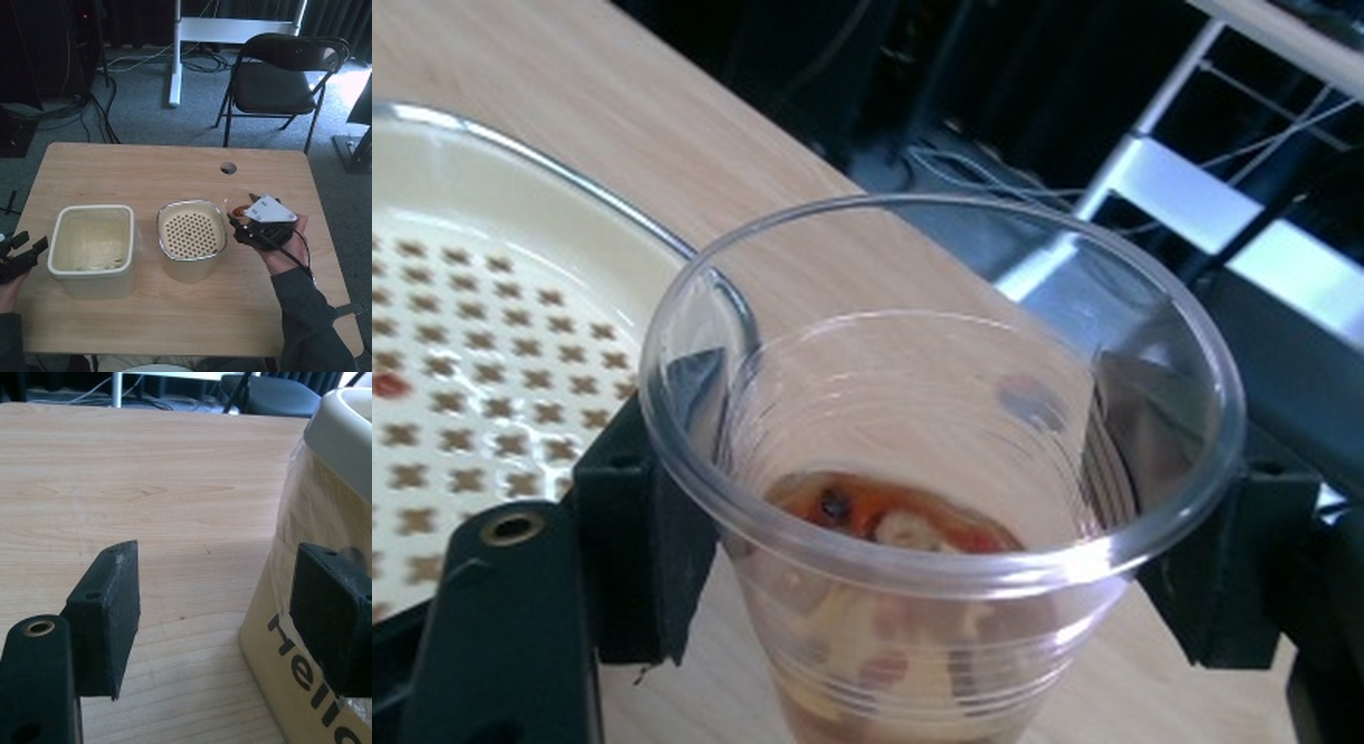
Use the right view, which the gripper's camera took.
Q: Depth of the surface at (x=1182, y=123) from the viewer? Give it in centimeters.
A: The camera is 173.2 cm from the surface at (x=1182, y=123).
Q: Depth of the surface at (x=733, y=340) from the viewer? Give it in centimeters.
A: The camera is 11.4 cm from the surface at (x=733, y=340).
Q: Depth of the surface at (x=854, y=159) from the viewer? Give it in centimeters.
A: The camera is 176.0 cm from the surface at (x=854, y=159).
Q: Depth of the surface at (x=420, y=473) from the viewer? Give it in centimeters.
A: The camera is 14.2 cm from the surface at (x=420, y=473).
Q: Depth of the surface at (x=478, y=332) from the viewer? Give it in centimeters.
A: The camera is 17.1 cm from the surface at (x=478, y=332).
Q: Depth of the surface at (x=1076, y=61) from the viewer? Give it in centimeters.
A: The camera is 191.1 cm from the surface at (x=1076, y=61).
